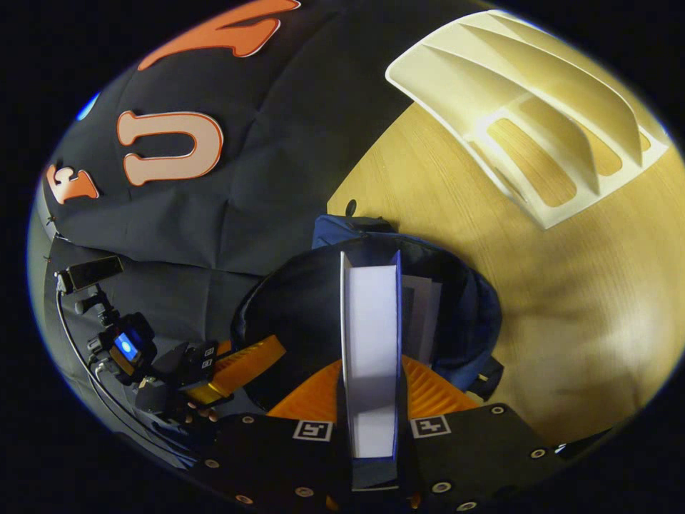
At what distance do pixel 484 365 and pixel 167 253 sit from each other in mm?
907

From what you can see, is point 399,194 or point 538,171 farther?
point 399,194

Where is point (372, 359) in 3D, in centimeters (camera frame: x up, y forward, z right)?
(-6.6, 11.7, 1.6)

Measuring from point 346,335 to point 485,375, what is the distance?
20.0cm

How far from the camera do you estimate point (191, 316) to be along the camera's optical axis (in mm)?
700

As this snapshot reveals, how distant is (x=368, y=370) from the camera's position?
116 millimetres

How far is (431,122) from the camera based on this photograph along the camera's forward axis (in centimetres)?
36.6

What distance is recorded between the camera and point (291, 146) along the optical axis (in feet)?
1.643

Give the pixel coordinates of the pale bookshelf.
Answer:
[532, 106]

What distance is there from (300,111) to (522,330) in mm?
573

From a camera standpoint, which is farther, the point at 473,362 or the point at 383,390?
the point at 473,362

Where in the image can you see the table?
(589, 300)

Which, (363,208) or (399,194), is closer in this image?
(399,194)

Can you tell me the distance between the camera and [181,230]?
62.3 centimetres

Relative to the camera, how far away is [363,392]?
4.40 inches

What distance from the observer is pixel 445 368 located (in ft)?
0.740

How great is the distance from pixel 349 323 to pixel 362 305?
0.55 inches

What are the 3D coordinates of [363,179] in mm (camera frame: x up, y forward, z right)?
(232, 575, 52)

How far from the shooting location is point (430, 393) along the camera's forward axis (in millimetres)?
84
